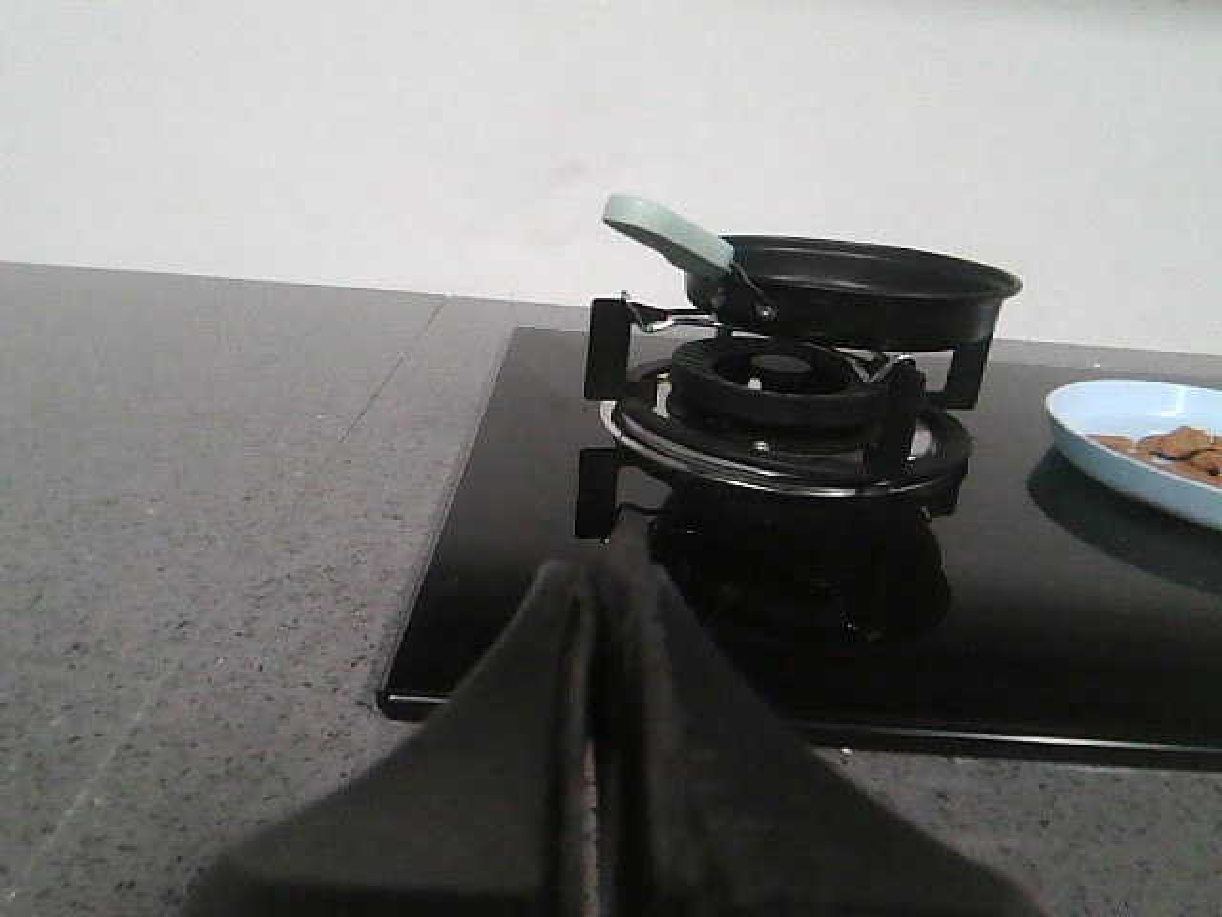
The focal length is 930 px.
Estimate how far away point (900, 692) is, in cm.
27.4
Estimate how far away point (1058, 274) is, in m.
0.730
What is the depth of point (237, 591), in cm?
30.6
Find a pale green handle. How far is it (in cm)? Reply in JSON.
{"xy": [690, 247], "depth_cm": 35.8}
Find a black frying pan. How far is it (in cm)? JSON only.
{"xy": [821, 297], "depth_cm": 38.2}
